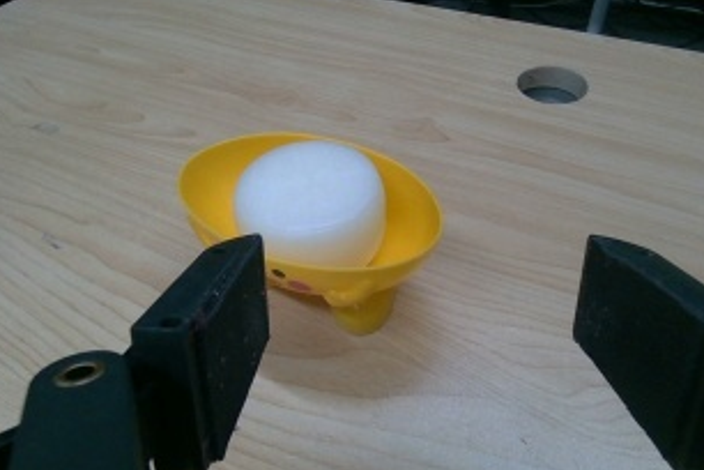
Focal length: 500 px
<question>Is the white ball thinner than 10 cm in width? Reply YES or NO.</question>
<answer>YES.</answer>
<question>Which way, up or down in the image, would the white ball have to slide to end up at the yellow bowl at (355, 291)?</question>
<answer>down</answer>
